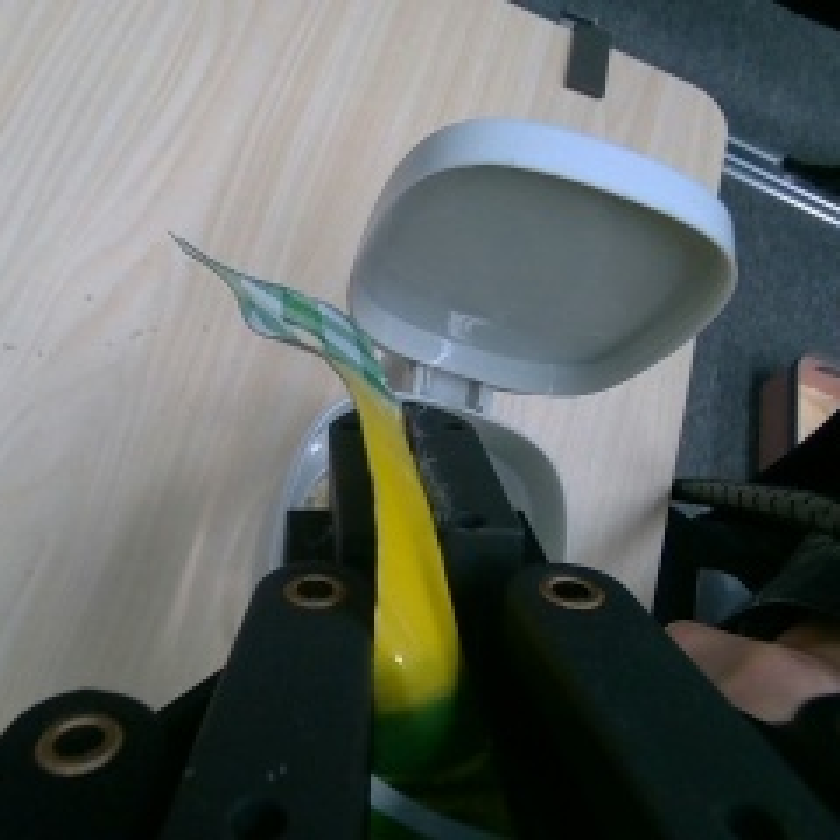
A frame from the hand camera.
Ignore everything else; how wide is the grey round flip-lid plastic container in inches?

2.9

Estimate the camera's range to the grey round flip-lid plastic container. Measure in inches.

6.8

